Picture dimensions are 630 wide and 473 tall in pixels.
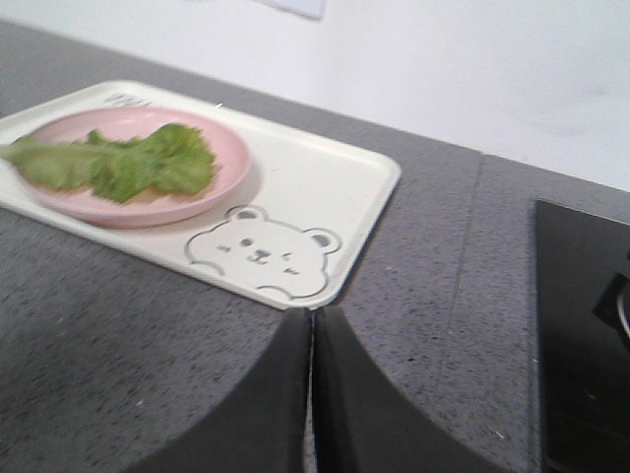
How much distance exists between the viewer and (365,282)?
381 millimetres

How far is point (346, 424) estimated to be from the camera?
7.1cm

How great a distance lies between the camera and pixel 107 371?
283 millimetres

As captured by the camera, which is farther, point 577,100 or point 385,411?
point 577,100

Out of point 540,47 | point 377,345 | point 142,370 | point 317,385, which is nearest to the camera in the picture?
point 317,385

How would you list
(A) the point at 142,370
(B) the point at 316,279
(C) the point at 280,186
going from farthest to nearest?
(C) the point at 280,186 > (B) the point at 316,279 > (A) the point at 142,370

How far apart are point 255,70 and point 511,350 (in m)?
0.51

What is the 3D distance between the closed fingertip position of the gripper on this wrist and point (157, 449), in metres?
0.17

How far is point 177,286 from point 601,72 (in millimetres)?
509

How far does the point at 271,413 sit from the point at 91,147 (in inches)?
16.13

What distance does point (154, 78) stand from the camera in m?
0.68

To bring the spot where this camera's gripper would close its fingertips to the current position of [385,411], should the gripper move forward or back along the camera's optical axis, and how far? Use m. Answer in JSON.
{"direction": "back", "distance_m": 0.046}

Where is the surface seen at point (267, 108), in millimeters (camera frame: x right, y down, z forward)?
(-62, -149, 650)

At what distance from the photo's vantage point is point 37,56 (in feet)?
2.25

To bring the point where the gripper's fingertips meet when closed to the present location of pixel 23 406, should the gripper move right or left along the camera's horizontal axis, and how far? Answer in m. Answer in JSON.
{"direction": "left", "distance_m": 0.152}

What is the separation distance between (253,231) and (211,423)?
0.34 metres

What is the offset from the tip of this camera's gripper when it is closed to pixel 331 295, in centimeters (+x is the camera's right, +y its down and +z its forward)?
(1.2, 2.3, 23.0)

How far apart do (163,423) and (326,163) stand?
0.34 m

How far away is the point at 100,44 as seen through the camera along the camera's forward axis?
0.76 m

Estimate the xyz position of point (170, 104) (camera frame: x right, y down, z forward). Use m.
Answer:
(-0.176, -0.142, 0.602)

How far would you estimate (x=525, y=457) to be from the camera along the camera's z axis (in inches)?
10.90

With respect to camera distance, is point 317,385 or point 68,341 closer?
point 317,385

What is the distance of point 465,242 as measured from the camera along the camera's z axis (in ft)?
1.48

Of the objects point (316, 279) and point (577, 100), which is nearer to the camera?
point (316, 279)

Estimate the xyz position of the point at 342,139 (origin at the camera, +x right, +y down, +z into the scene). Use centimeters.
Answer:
(3.5, -10.1, 60.4)

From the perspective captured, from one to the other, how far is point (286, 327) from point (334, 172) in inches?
16.76

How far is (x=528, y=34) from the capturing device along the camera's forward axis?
1.825 ft
